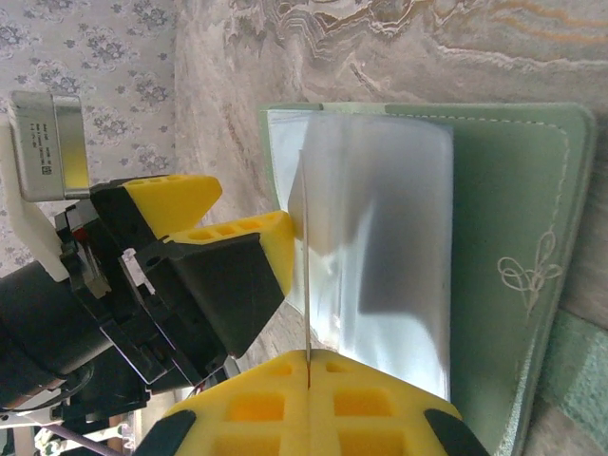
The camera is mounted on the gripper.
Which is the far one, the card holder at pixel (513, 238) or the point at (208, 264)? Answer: The point at (208, 264).
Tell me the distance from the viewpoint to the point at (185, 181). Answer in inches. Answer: About 10.0 in.
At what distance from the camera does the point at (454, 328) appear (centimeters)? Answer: About 10.7 cm.
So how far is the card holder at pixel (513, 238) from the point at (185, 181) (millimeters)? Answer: About 215 mm.
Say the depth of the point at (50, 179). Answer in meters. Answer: About 0.147 m.
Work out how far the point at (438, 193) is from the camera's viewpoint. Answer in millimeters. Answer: About 100 mm.
